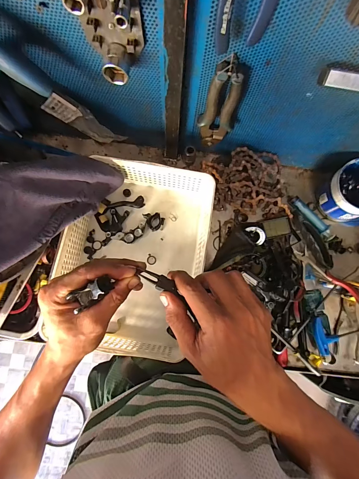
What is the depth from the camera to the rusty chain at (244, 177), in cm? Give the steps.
Edges: (201, 169), (281, 169)
Real size across the line of sight ≈ 16.6 cm
Size in pixels = 281 - 201 = 80 px
Focal length ≈ 260 px
Distance = focal length · real size / size in pixels = 260 · 16.6 / 80 = 54.0 cm
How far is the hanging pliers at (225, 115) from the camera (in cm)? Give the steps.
Edges: (233, 72), (210, 145)
Real size across the line of sight ≈ 12.5 cm
Size in pixels = √((233 - 210)² + (145 - 72)²) = 77 px
Distance = focal length · real size / size in pixels = 260 · 12.5 / 77 = 42.2 cm
